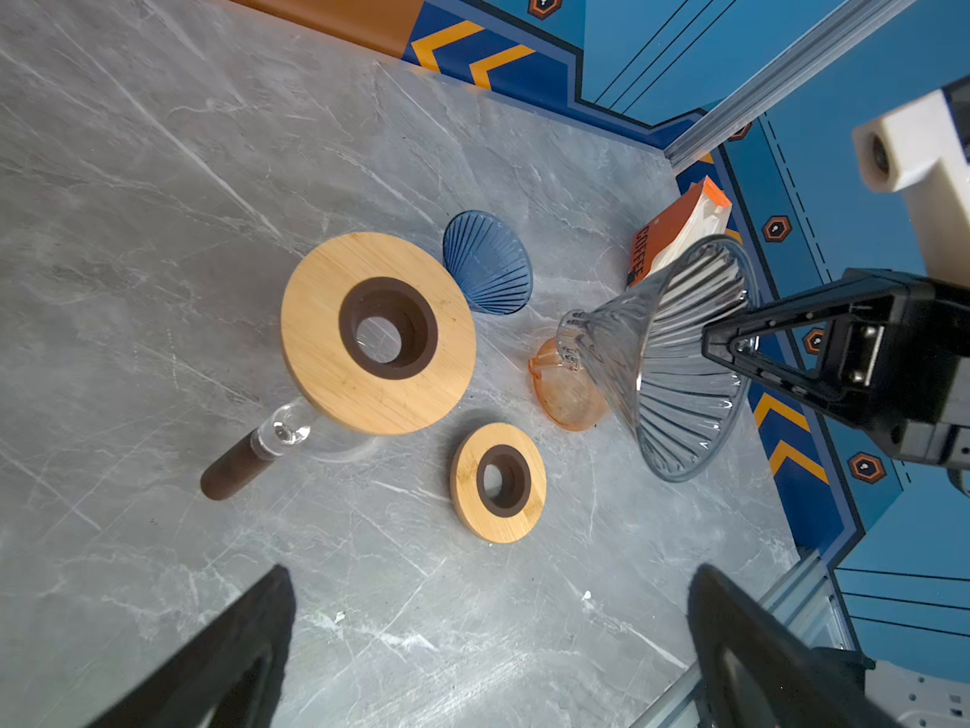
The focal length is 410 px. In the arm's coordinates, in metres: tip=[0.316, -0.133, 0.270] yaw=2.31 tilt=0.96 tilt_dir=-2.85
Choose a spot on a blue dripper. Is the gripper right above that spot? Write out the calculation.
Blue dripper: pixel (488, 261)
Spot straight below the gripper: (301, 546)
Gap right in the image ≈ 0.129 m
Gap up in the image ≈ 0.242 m
Image right, in the arm's axes = (cos(yaw), sin(yaw)) = (cos(2.31), sin(2.31)) = (-0.674, 0.739)
Image up, in the arm's axes = (-sin(yaw), cos(yaw)) = (-0.739, -0.674)
Move = gap right × image right + gap up × image up = 0.129 × (-0.674, 0.739) + 0.242 × (-0.739, -0.674) = (-0.266, -0.068) m
Goal = tip + move = (0.316, -0.133) + (-0.266, -0.068) = (0.050, -0.201) m
Distance to move = √((-0.266)² + (-0.068)²) = 0.275 m
Lined up (within 0.02 m)? 0.275 ≥ 0.02, so no
